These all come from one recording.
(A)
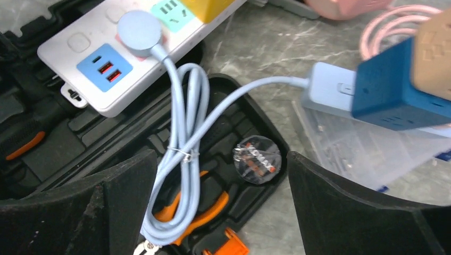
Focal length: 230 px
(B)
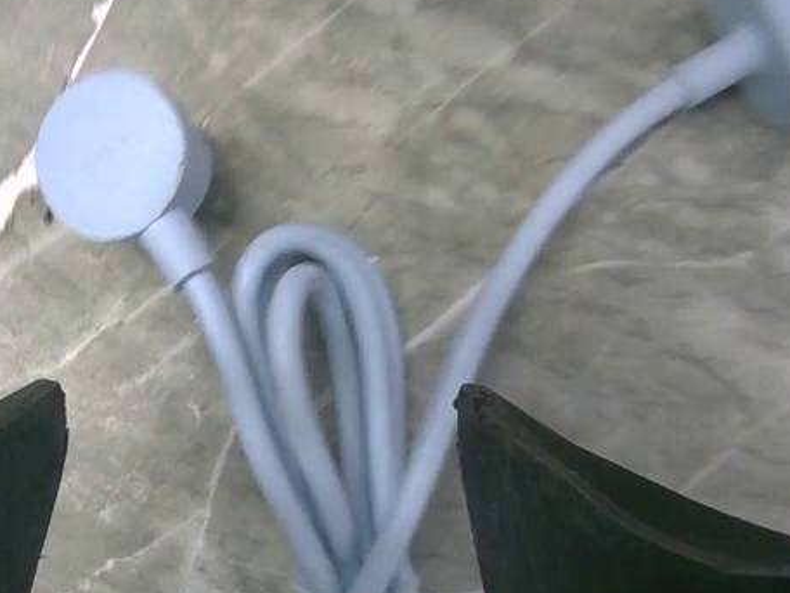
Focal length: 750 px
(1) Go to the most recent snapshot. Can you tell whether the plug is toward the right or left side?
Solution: Left
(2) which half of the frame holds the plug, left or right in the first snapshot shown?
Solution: Right
